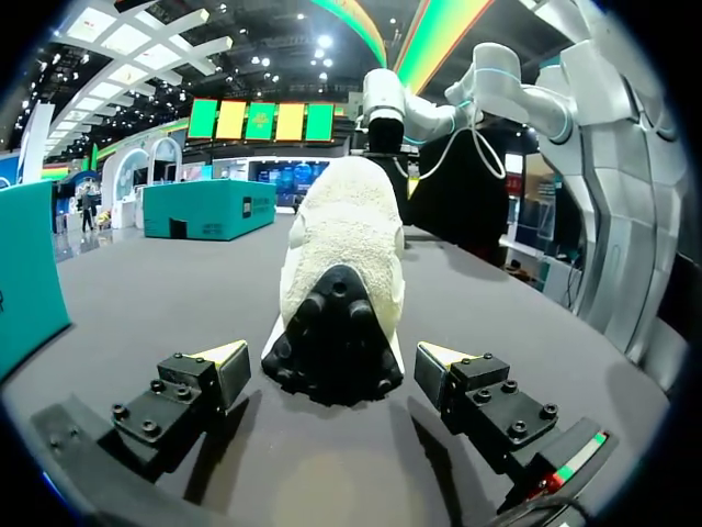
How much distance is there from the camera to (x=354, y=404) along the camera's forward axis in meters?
0.114

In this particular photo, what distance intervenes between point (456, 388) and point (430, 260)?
41.4cm

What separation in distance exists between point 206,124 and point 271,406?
6.461 meters

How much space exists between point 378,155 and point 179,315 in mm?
411

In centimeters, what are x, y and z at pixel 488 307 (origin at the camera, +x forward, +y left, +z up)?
(24.6, -18.5, -5.9)

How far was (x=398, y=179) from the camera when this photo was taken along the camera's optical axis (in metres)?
0.401

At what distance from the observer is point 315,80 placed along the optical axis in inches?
185.87

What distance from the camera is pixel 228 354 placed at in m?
0.090

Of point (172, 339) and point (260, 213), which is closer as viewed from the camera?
point (172, 339)

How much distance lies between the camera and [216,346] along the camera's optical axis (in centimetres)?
14.8

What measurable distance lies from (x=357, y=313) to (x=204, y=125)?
648.1 cm

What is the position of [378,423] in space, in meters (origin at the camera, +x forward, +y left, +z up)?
(0.101, -0.020, -0.086)

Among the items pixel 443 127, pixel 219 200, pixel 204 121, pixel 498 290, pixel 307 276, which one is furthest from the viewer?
pixel 204 121

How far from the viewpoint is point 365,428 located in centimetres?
9.7

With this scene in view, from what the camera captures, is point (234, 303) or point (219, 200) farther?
point (219, 200)

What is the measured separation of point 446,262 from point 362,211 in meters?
0.409

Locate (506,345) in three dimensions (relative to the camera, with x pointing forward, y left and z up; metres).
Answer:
(0.166, -0.153, -0.078)

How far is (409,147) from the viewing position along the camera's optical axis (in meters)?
0.412

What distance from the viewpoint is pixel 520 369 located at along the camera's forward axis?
13.0 cm

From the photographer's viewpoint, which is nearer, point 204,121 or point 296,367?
point 296,367

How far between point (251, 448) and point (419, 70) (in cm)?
626.9

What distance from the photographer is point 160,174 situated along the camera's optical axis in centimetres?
467.0

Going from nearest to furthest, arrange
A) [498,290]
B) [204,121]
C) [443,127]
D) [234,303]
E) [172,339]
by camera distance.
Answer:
[172,339] → [234,303] → [498,290] → [443,127] → [204,121]
